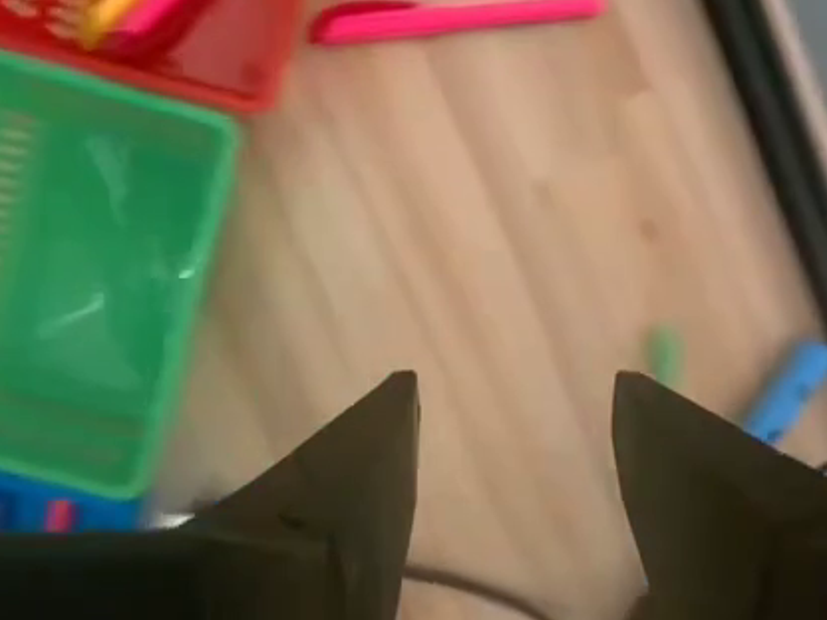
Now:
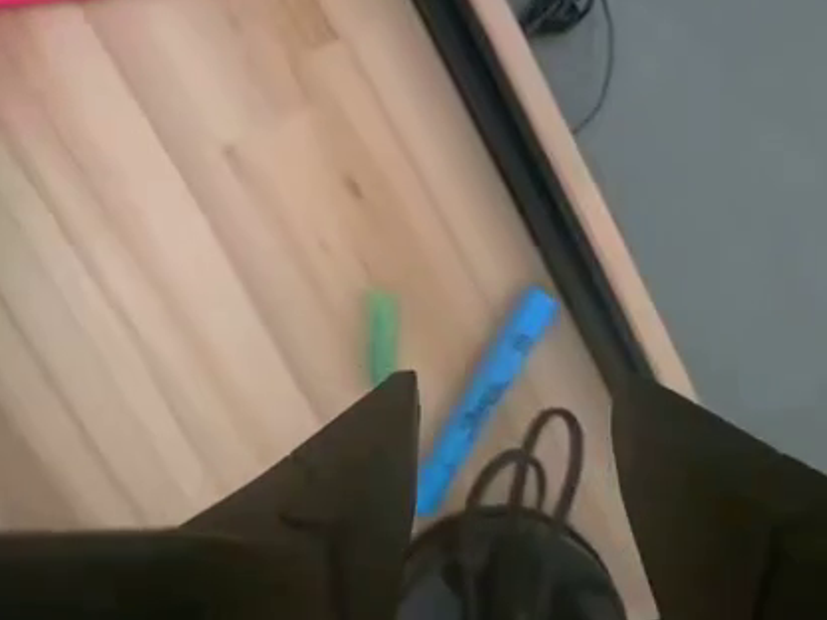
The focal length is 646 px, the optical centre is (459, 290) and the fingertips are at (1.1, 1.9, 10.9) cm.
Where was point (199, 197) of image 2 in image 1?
[508, 228]
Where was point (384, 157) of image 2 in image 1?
[680, 207]
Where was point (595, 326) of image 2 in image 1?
out of view
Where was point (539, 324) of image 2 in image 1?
[817, 378]
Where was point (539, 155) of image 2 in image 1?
out of view
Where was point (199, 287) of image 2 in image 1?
[498, 311]
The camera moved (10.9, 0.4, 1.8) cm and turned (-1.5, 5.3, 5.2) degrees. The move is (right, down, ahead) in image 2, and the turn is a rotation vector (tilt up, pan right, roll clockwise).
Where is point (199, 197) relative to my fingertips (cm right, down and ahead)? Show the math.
Match in image 1: (508, 228)
Lens distortion: small
Without the rotation = (508, 228) rotated by (1.5, -5.3, -5.2) degrees = (442, 210)
Disparity in x = 442 - 199 = 243 px
Pixels from centre = 442 - 459 = -17 px
Depth = (focal length * move right - pixels from centre * move ahead) / disparity = (646 * 10.9 - (-17) * 1.8) / 243 = (7041.4 - (-30.6)) / 243 = 7072 / 243 = 29.1 cm
Right of the camera = (x - centre x) * depth / focal length = (199 - 459) * 29.1 / 646 = -11.7 cm
Down from the camera = (y - centre y) * depth / focal length = (197 - 290) * 29.1 / 646 = -4.2 cm
From the fingertips = (right, down, depth) - fingertips = (-11.7, -4.2, 29.1) - (1.1, 1.9, 10.9) = (-12.8, -6.1, 18.2) cm
Would the fingertips close on that exact spot? no
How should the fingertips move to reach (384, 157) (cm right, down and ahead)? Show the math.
Match in image 1: (680, 207)
Lens distortion: small
Without the rotation = (680, 207) rotated by (1.5, -5.3, -5.2) degrees = (607, 176)
Disparity in x = 607 - 384 = 223 px
Pixels from centre = 607 - 459 = 148 px
Depth = (focal length * move right - pixels from centre * move ahead) / disparity = (646 * 10.9 - 148 * 1.8) / 223 = (7041.4 - 266.4) / 223 = 6775 / 223 = 30.4 cm
Right of the camera = (x - centre x) * depth / focal length = (384 - 459) * 30.4 / 646 = -3.5 cm
Down from the camera = (y - centre y) * depth / focal length = (157 - 290) * 30.4 / 646 = -6.3 cm
From the fingertips = (right, down, depth) - fingertips = (-3.5, -6.3, 30.4) - (1.1, 1.9, 10.9) = (-4.6, -8.2, 19.5) cm
Would the fingertips close on that exact spot? no
